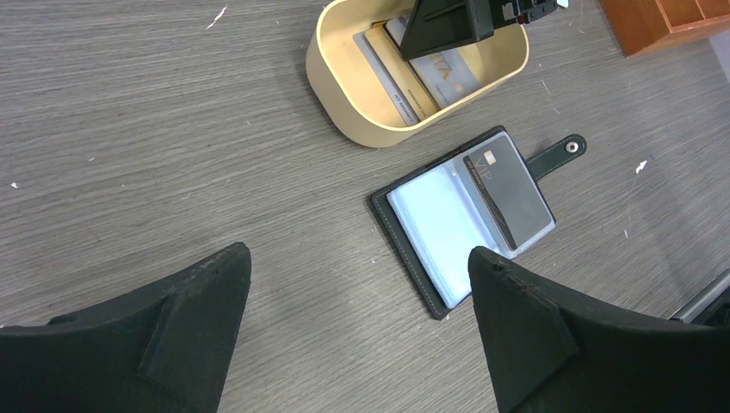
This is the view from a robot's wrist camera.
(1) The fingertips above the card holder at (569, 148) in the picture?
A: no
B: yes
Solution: A: no
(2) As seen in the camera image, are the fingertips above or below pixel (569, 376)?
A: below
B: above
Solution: B: above
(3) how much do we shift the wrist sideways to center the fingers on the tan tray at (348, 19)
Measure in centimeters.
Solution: left 1.0 centimetres
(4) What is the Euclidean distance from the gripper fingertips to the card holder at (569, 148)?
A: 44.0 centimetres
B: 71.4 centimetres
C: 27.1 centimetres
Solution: C: 27.1 centimetres
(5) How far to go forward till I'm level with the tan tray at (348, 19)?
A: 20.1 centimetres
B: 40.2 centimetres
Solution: A: 20.1 centimetres
